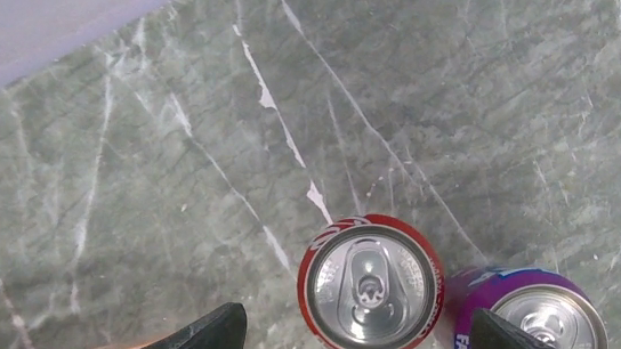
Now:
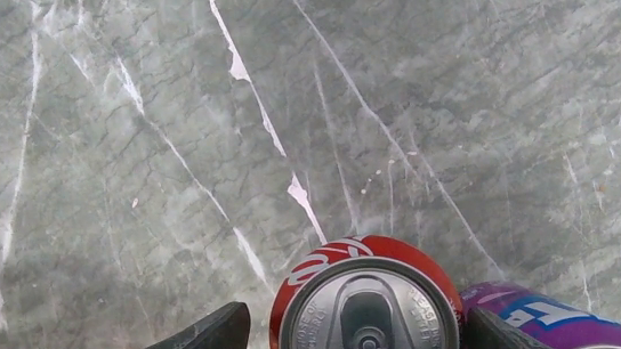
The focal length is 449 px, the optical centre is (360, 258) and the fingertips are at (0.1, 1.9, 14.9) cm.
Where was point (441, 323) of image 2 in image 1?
[423, 273]
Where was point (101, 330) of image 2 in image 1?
[154, 312]
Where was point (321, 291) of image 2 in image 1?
[334, 251]
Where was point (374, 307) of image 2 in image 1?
[374, 262]
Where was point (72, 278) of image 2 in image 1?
[132, 270]
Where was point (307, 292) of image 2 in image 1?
[324, 253]
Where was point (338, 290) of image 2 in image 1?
[347, 250]
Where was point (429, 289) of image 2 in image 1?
[414, 248]
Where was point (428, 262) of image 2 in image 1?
[414, 232]
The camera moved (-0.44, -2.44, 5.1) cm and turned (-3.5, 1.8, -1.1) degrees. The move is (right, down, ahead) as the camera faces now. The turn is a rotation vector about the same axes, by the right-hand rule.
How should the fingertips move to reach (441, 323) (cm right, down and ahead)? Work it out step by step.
In image 1: (423, 273)
Lens distortion: small
Corrected for the turn = (423, 273) rotated by (3.5, -1.8, 1.1) degrees = (409, 247)
Shift in y = 247 - 323 = -76 px
Pixels from centre = 247 - 258 = -11 px
Depth = (focal length * move down - pixels from centre * move ahead) / shift = (449 * (-2.44) - (-11) * 5.1) / (-76) = (-1095.56 - (-56.1)) / (-76) = -1039.46 / (-76) = 13.7 cm
Right of the camera = (x - centre x) * depth / focal length = (441 - 360) * 13.7 / 449 = 2.5 cm
Down from the camera = (y - centre y) * depth / focal length = (323 - 258) * 13.7 / 449 = 2.0 cm
From the fingertips = (right, down, depth) - fingertips = (2.5, 2.0, 13.7) - (0.1, 1.9, 14.9) = (2.4, 0.1, -1.2) cm
If I closed now, would that point be between the fingertips? maybe
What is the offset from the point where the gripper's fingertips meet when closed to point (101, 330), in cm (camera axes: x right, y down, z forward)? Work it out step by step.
In image 1: (154, 312)
Lens distortion: small
Corrected for the turn = (154, 312) rotated by (3.5, -1.8, 1.1) degrees = (137, 281)
Shift in y = 281 - 330 = -49 px
Pixels from centre = 281 - 258 = 23 px
Depth = (focal length * move down - pixels from centre * move ahead) / shift = (449 * (-2.44) - 23 * 5.1) / (-49) = (-1095.56 - 117.3) / (-49) = -1212.86 / (-49) = 24.8 cm
Right of the camera ≈ -14.5 cm
Down from the camera ≈ 4.0 cm
From the fingertips = (right, down, depth) - fingertips = (-14.5, 4.0, 24.8) - (0.1, 1.9, 14.9) = (-14.6, 2.1, 9.9) cm
If I closed now, would that point be between the fingertips? no
